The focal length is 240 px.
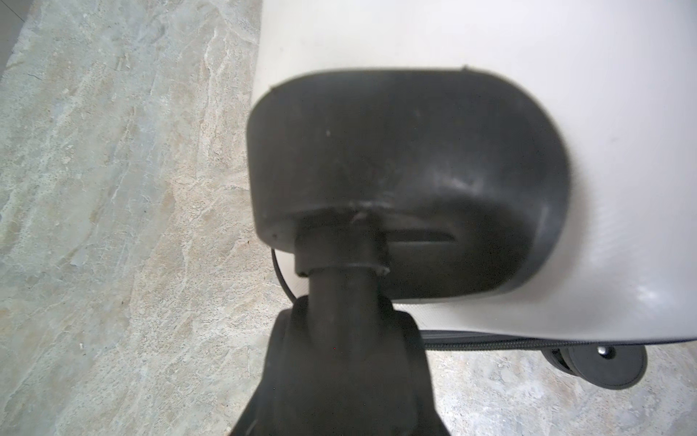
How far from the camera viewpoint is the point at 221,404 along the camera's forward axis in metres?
0.220

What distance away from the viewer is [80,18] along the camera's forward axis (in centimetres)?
31.6

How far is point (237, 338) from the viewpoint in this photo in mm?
233

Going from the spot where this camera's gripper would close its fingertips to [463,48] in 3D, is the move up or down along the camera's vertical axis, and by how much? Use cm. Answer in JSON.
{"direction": "up", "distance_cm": 8.9}

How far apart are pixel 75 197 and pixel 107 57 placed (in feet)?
0.566

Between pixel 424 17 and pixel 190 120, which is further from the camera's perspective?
pixel 190 120

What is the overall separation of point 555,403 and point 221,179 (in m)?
0.398

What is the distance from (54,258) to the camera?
0.799 ft

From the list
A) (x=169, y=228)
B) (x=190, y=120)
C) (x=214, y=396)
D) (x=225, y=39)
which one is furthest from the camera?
(x=225, y=39)

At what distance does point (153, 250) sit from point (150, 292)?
0.039 m

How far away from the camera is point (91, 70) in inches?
11.70

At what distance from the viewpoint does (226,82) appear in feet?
0.986

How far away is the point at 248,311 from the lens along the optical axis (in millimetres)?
239

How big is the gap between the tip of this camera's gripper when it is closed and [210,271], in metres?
0.199

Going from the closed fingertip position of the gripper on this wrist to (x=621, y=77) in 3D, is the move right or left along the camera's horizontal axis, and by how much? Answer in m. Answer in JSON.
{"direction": "right", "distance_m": 0.057}

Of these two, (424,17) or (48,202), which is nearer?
(424,17)

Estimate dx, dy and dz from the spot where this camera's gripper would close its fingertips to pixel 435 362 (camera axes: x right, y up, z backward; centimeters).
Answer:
(9.6, -6.8, -14.2)

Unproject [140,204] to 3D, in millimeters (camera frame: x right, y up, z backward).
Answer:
(-210, 27, -260)

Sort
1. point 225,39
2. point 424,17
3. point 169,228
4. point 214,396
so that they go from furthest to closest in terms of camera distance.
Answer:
1. point 225,39
2. point 169,228
3. point 214,396
4. point 424,17

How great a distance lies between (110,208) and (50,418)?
0.183m

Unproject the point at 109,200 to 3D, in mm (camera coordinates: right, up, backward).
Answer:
(-243, 31, -259)

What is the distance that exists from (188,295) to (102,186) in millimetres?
151

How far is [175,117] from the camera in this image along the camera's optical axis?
0.938ft

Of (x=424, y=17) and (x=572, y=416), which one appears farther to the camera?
(x=572, y=416)

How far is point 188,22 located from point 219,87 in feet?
0.356

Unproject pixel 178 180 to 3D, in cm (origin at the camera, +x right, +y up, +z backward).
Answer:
(-17.5, 5.2, -26.7)

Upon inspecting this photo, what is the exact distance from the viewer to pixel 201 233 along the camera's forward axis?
255mm
